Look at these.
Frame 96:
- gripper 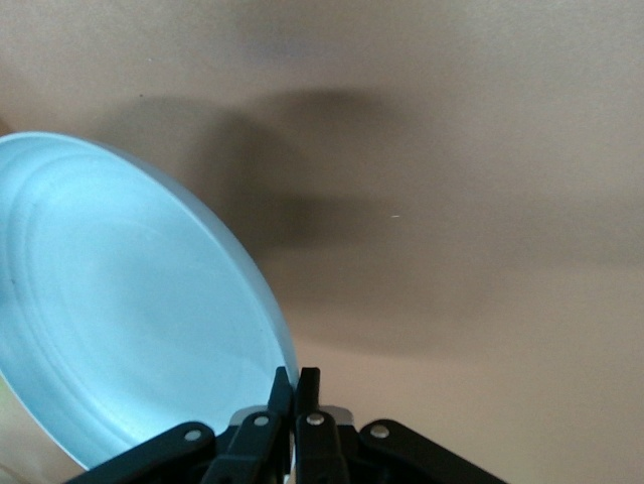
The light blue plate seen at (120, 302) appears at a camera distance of 201 millimetres.
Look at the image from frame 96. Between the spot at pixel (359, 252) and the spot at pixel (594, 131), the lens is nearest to the spot at pixel (594, 131).
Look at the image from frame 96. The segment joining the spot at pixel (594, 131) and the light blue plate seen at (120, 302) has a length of 259 millimetres.
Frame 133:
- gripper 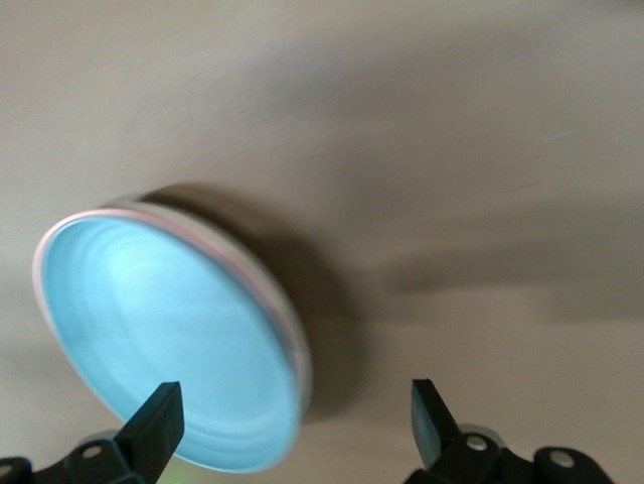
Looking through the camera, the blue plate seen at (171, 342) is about 270 millimetres away.
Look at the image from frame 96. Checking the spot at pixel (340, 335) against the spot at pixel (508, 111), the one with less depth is the spot at pixel (508, 111).
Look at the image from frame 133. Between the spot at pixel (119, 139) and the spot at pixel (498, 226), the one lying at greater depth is the spot at pixel (119, 139).
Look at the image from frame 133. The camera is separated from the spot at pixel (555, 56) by 143 millimetres.
